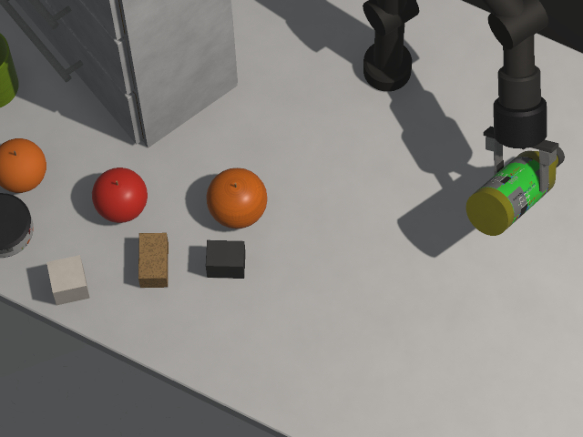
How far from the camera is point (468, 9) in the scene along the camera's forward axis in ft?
9.99

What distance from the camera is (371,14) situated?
2833 mm

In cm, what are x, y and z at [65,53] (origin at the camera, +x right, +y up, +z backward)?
(-31.9, 23.3, -298.5)

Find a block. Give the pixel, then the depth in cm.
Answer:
(67, 279), 283.7 cm

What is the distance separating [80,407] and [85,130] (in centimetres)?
74.5

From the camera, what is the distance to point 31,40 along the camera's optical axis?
2943 mm

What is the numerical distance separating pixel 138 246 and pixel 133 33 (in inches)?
13.28

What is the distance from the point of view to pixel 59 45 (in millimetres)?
2983

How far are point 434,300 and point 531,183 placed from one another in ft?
0.75

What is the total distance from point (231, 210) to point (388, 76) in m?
0.31

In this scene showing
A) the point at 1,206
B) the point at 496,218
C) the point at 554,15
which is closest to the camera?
the point at 496,218

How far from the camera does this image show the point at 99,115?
2986 millimetres

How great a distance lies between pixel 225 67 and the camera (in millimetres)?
2929

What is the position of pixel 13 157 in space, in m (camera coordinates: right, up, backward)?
(-0.379, 0.082, -2.884)

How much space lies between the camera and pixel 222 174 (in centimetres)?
287.4

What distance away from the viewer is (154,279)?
112.36 inches

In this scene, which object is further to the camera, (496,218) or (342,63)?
(342,63)

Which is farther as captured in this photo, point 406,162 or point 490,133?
point 406,162
